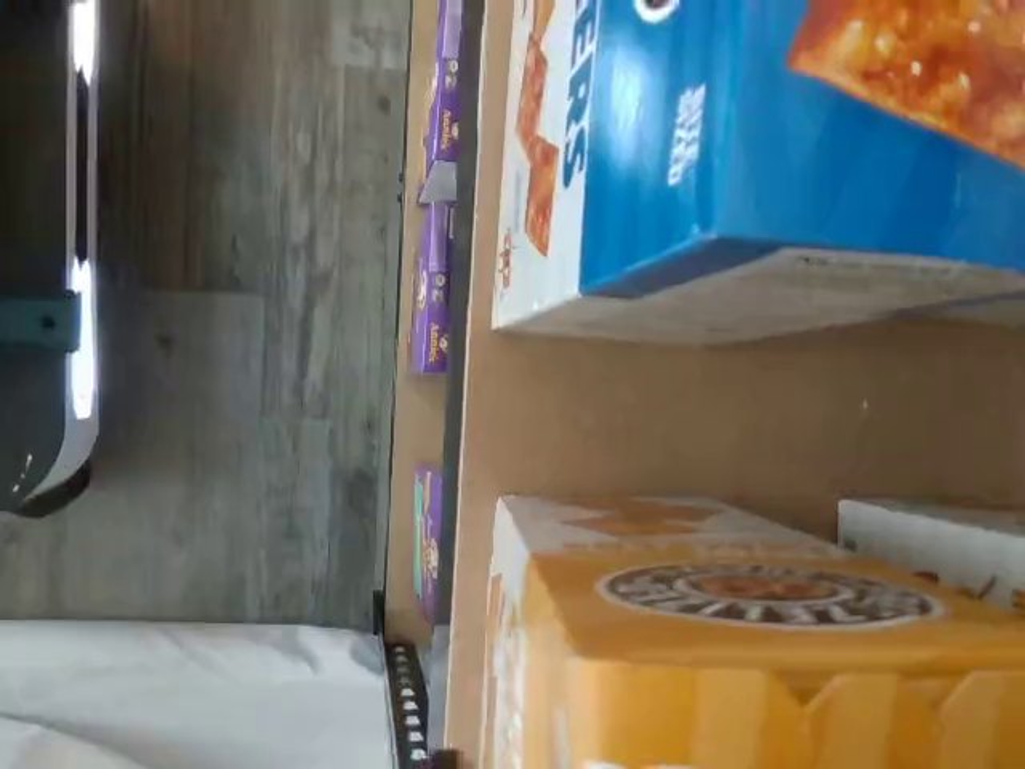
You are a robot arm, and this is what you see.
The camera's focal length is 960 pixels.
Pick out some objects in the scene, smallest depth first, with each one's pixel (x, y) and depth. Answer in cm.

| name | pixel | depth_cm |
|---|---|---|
| blue cracker box | [675, 170] | 14.3 |
| white box | [980, 553] | 27.1 |
| purple box | [441, 140] | 78.7 |
| purple box | [431, 313] | 78.9 |
| purple box | [428, 481] | 87.0 |
| white cloth | [77, 696] | 94.8 |

